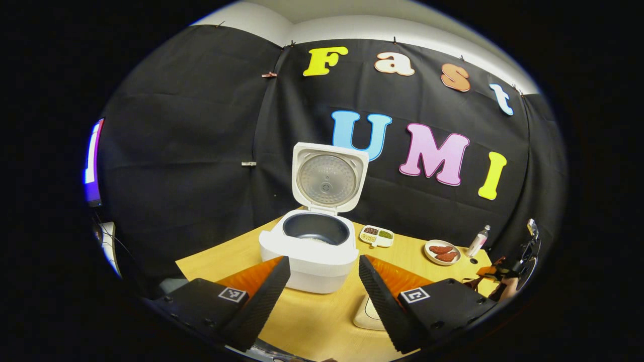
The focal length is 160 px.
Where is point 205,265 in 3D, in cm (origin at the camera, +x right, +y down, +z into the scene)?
(-37.2, 29.4, 33.6)

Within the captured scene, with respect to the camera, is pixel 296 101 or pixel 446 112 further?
pixel 296 101

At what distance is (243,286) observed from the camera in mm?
80

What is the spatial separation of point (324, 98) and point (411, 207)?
862 millimetres

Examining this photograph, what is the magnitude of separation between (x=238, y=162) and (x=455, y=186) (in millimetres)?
1266

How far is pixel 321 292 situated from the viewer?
318 mm

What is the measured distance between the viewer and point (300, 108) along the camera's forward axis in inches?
35.16

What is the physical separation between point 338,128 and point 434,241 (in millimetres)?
855

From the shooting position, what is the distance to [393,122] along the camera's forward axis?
2.364 ft

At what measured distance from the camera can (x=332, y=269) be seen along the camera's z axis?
279 millimetres

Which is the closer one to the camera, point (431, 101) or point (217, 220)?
point (431, 101)

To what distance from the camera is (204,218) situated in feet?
2.433

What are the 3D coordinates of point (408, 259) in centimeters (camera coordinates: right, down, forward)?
(35.2, 35.7, 52.5)

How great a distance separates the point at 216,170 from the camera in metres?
0.775

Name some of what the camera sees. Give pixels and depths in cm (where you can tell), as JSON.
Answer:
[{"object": "wooden table", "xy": [322, 322]}, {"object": "white rice cooker", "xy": [313, 255], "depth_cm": 29.2}]

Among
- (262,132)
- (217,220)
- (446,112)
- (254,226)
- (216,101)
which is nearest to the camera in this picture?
(446,112)

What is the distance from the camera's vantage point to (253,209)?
3.414 ft

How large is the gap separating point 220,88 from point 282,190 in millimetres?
855
